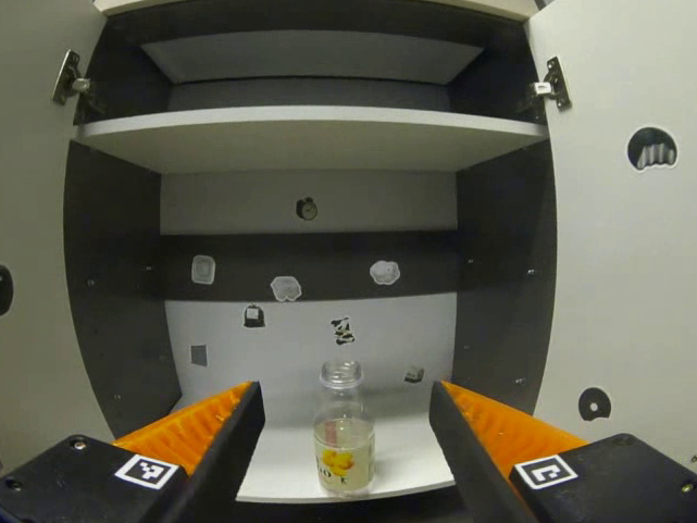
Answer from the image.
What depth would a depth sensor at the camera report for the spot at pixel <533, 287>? 34.3 centimeters
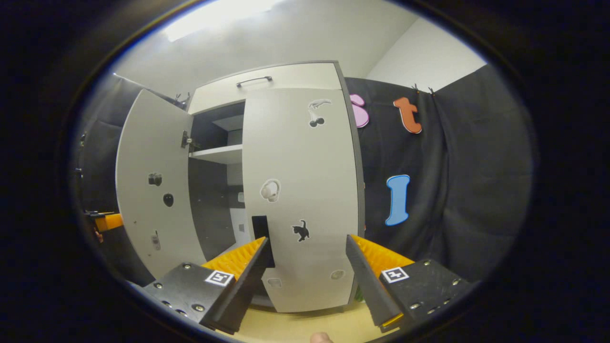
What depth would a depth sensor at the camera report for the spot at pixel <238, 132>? 61.7 centimeters
